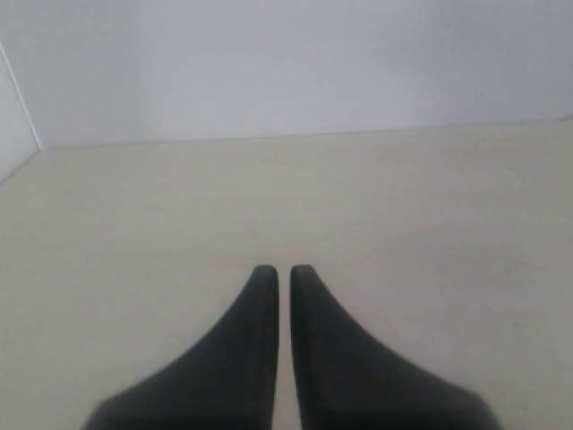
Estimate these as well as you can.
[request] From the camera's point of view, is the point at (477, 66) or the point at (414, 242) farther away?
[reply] The more distant is the point at (477, 66).
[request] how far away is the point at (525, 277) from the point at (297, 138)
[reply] 37.9 centimeters
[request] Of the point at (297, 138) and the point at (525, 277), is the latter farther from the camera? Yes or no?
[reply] no
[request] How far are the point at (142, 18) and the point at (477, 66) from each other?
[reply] That's roughly 45.3 centimeters.
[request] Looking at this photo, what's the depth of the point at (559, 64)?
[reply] Depth: 59.3 centimeters.
